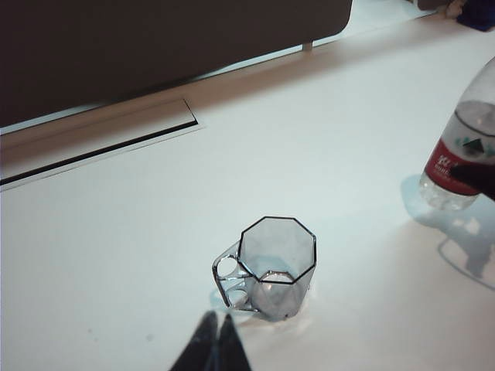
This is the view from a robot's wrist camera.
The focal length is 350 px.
[request] Is the bottle to the right of the mug or to the left of it, in the image?
[reply] Right
[request] Would a 20 cm forward shift leave the gripper's fingertips short of the bottle? Write 1 for yes and 0 for no.
[reply] 1
[request] Would the fingertips undershoot the level of the mug were the gripper moved 60 cm forward along its axis? Write 1 for yes and 0 for no.
[reply] 0
[request] Considering only the image's vertical axis, to reach the bottle, which way does the mug need to move?
[reply] Up
